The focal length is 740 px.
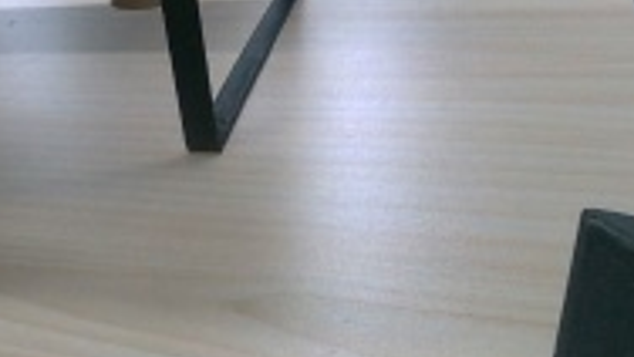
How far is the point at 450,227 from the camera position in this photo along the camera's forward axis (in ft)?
0.754

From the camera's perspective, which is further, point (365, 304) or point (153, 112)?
point (153, 112)

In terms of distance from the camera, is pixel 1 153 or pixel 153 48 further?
pixel 153 48

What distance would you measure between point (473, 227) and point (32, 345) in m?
0.131

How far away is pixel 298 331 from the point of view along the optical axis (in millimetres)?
192

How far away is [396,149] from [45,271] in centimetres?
12.9

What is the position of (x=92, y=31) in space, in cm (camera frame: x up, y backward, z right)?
(8.1, -39.1, -12.3)

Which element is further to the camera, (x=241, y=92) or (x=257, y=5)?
(x=257, y=5)

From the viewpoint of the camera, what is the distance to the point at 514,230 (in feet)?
0.749

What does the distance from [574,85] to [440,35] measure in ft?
0.232

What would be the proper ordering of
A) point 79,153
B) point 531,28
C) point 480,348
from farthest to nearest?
1. point 531,28
2. point 79,153
3. point 480,348

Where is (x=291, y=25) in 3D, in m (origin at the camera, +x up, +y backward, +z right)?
(0.077, -0.376, -0.014)

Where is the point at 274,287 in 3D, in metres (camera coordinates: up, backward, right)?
(-0.031, -0.207, -0.012)

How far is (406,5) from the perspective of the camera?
0.392 m

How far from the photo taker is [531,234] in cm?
22.7

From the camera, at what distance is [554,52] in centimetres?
33.5

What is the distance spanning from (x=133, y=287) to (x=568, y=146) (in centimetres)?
15.4

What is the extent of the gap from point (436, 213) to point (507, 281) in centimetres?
3.5

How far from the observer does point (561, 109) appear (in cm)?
29.2

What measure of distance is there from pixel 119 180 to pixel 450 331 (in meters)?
0.126

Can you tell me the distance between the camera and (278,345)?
0.188 meters

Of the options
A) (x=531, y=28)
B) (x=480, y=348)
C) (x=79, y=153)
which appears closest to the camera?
(x=480, y=348)

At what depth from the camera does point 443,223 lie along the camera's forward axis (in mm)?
232
